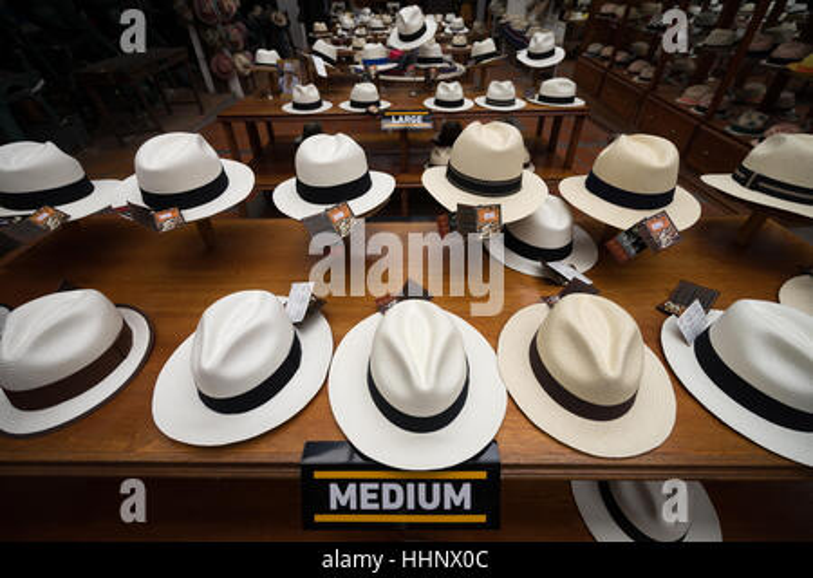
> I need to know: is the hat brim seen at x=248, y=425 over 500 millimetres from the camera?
Yep
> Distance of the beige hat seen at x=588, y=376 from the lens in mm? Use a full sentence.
Seen from the camera, the beige hat seen at x=588, y=376 lies at a depth of 631 millimetres.
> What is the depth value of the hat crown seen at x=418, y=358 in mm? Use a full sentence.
In this image, the depth of the hat crown seen at x=418, y=358 is roughly 626 millimetres.
